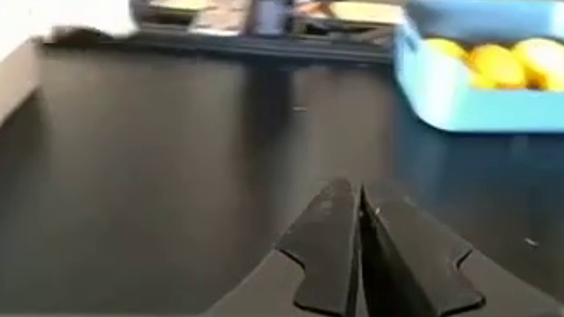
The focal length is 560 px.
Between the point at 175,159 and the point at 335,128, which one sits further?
the point at 335,128

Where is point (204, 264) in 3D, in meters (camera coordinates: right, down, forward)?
(-0.048, 0.065, 0.359)

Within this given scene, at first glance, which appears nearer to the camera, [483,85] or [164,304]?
[164,304]

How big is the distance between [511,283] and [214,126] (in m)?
0.428

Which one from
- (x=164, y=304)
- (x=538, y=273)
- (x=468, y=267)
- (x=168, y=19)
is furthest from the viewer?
(x=168, y=19)

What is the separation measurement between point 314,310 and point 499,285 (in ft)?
0.074

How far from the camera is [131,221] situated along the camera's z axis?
38.8 cm

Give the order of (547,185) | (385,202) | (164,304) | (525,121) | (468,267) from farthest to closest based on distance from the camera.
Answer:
(525,121) > (547,185) > (164,304) > (385,202) > (468,267)

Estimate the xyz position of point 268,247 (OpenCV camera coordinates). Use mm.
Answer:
(-8, 57, 373)

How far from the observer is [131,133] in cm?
47.1

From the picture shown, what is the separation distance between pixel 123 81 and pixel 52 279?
241mm

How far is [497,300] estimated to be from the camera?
62mm

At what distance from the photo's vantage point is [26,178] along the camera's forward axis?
16.48 inches

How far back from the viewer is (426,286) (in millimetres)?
66

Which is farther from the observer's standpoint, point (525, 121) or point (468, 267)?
point (525, 121)

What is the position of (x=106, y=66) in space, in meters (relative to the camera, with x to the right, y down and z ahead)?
(-0.175, -0.093, 0.560)

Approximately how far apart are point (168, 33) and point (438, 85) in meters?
0.299

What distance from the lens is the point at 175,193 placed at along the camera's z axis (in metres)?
0.412

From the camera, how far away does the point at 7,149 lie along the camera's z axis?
0.447 metres

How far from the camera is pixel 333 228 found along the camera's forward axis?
8.2 centimetres

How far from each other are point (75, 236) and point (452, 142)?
308mm

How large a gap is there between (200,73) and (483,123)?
0.903 feet

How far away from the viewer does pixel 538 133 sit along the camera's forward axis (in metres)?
0.496
